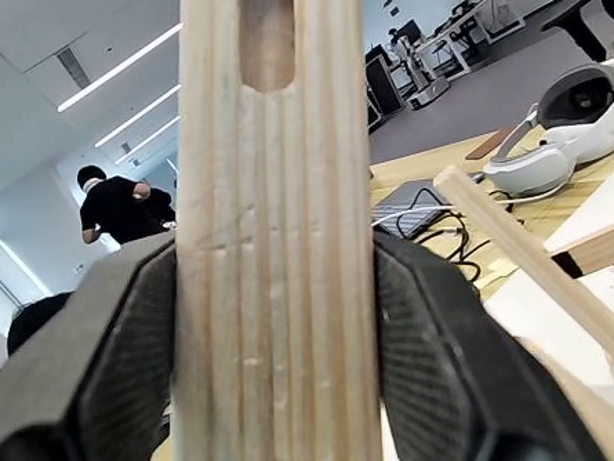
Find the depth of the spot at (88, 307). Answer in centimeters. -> roughly 6.3 cm
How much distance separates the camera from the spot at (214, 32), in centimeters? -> roughly 8.4 cm
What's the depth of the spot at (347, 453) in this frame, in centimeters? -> roughly 7.6 cm
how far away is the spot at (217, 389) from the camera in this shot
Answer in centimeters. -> roughly 7.5 cm
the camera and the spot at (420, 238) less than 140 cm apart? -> yes
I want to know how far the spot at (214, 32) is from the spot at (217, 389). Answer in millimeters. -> roughly 70 mm
